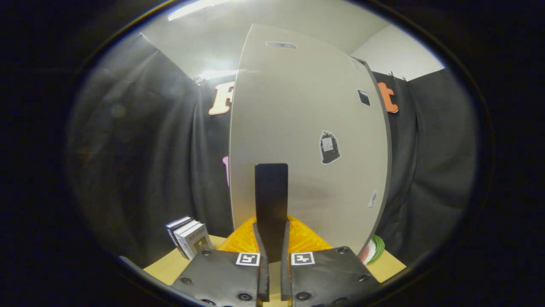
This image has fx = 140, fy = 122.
Operator: depth from camera for the point at (x=204, y=186)
a. 42.5 cm
b. 75.1 cm
Robot: b
Operator: depth from camera for the point at (x=393, y=152)
a. 42.1 cm
b. 98.8 cm
c. 64.5 cm
Robot: c
Operator: depth from camera for the point at (x=250, y=233)
a. 5.0 cm
b. 2.4 cm
c. 1.2 cm
d. 10.2 cm
Robot: d
Operator: depth from camera for the point at (x=191, y=239)
a. 55.3 cm
b. 37.1 cm
Robot: b
Operator: depth from camera for the point at (x=378, y=237)
a. 84.9 cm
b. 41.5 cm
Robot: b
Operator: depth from camera for the point at (x=181, y=146)
a. 142.3 cm
b. 69.2 cm
Robot: b
Operator: So how far is the point at (x=250, y=233) from the point at (x=210, y=222)?
a. 51.1 cm
b. 226.0 cm
c. 83.8 cm
d. 137.6 cm
Robot: c
